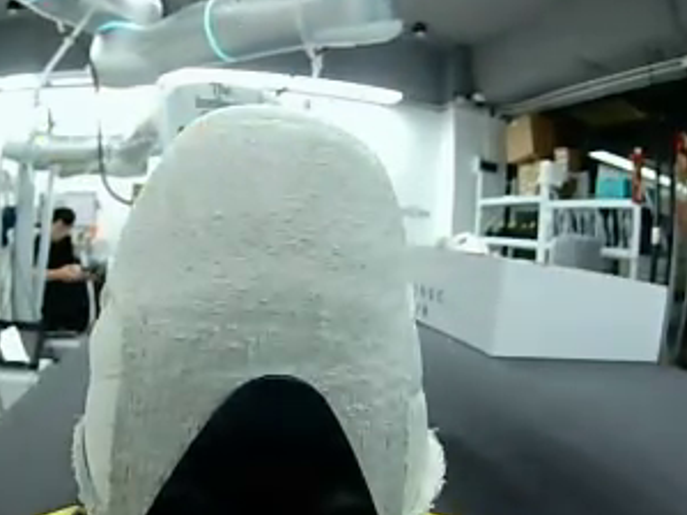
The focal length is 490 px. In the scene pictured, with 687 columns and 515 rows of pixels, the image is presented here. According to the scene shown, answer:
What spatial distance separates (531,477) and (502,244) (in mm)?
4937

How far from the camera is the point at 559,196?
4.152 meters

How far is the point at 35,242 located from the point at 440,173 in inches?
174.77

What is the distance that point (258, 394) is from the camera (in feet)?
0.247

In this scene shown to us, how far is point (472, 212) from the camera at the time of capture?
5.386m

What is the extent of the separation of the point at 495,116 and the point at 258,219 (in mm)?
5906

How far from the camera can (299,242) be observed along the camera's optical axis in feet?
0.274

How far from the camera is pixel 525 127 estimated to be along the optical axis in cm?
481.6

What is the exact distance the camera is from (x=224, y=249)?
81 millimetres

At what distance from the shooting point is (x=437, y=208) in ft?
17.722

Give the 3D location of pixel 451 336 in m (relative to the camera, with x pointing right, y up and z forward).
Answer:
(0.130, -0.090, 0.566)

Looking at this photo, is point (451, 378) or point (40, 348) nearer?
point (451, 378)

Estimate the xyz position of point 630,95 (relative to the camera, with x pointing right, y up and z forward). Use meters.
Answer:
(2.796, 1.650, 3.920)

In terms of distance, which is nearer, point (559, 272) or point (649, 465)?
point (649, 465)

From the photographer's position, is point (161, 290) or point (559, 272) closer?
point (161, 290)

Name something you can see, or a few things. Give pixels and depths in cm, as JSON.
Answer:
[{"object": "shoe", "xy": [258, 265], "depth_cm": 8.1}]

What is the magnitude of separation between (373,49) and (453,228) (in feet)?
7.027

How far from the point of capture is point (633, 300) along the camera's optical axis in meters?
0.526
